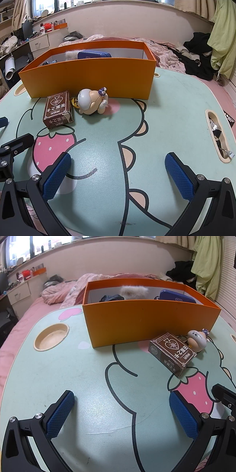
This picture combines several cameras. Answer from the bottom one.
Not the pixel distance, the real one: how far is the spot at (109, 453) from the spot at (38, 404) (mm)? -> 99
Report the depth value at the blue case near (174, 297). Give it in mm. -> 145
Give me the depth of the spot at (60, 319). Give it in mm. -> 221
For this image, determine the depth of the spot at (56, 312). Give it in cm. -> 24.9
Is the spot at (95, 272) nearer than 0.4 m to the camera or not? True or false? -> False.
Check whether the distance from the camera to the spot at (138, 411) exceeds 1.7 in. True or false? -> True.
